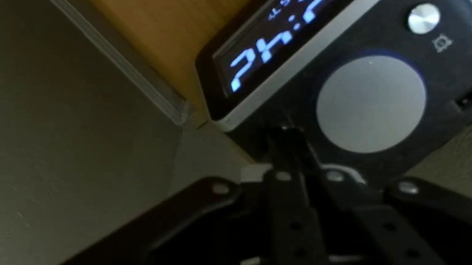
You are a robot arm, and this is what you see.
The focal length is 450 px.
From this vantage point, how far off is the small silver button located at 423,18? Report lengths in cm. Approximately 15.4 cm
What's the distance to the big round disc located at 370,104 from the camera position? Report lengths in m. Approximately 0.165 m
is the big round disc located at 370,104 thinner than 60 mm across Yes
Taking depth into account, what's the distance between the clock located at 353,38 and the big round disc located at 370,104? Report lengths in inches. Approximately 1.0 in
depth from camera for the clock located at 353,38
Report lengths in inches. Approximately 6.2 in
